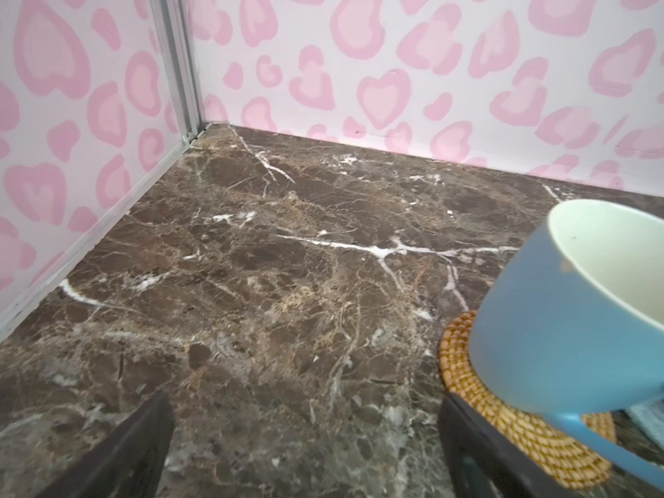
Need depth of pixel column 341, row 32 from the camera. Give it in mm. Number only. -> 362
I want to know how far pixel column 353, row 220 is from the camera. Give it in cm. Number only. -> 30.3
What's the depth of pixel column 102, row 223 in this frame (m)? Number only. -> 0.310
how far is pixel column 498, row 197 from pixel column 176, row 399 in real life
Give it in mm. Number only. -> 395
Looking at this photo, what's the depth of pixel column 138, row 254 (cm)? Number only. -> 23.0
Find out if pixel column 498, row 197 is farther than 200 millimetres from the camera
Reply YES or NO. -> YES.
